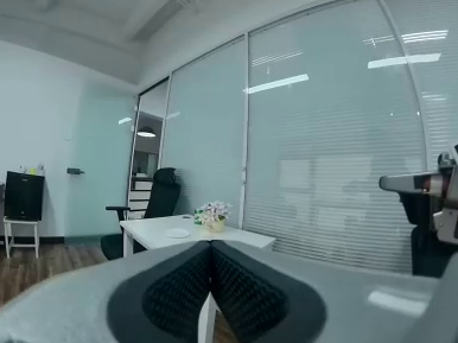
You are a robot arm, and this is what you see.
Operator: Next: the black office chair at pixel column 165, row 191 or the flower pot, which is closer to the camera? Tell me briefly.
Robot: the flower pot
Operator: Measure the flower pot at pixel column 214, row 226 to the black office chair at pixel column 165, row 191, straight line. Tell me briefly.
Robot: About 752 millimeters.
